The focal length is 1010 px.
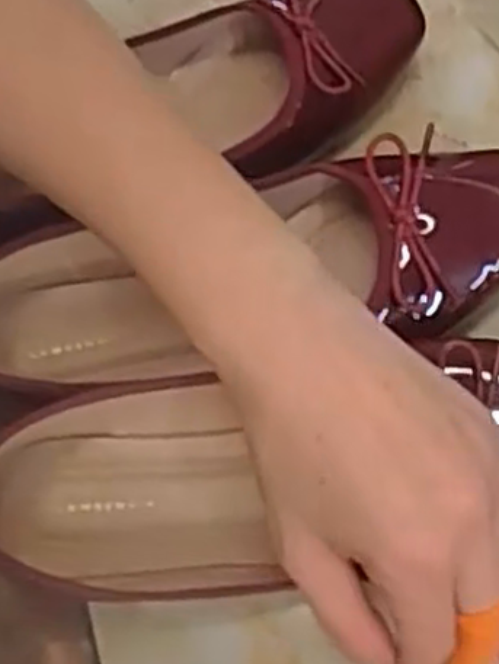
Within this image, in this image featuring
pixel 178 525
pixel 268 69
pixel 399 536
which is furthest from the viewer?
pixel 268 69

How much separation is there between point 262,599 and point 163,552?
4.4 cm

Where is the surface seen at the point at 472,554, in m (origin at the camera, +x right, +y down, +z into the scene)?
(0.069, 0.068, 0.316)

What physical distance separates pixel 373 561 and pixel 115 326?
16.7 cm

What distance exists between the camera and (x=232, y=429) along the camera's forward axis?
41.1cm

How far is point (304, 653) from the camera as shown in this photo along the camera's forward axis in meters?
0.405

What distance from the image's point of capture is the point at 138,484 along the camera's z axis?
1.357 feet

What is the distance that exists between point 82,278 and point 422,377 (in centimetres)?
16.2

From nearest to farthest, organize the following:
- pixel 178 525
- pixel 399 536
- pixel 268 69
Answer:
pixel 399 536, pixel 178 525, pixel 268 69

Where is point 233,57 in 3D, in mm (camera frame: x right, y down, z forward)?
(-8, -132, 475)

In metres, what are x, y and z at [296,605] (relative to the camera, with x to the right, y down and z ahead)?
(0.019, 0.106, 0.411)

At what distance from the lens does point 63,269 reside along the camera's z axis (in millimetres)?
427

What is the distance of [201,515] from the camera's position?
0.411 metres

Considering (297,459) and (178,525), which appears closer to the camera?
(297,459)

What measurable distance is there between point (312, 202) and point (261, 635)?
0.177 metres

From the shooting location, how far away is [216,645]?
41.0 centimetres

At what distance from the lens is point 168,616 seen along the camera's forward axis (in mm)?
414

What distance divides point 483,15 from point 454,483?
0.881 ft

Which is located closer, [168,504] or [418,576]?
[418,576]

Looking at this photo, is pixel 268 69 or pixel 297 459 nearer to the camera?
pixel 297 459

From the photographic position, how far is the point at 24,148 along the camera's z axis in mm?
338

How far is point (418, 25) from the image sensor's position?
45.5cm

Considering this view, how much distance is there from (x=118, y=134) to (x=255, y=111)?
156 millimetres
